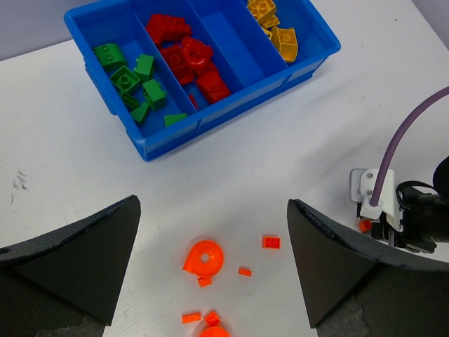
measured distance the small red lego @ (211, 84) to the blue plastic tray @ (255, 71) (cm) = 10.6
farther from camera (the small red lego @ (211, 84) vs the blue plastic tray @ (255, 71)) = blue plastic tray
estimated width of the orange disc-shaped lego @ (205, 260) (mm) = 46
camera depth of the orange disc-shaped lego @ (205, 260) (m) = 0.370
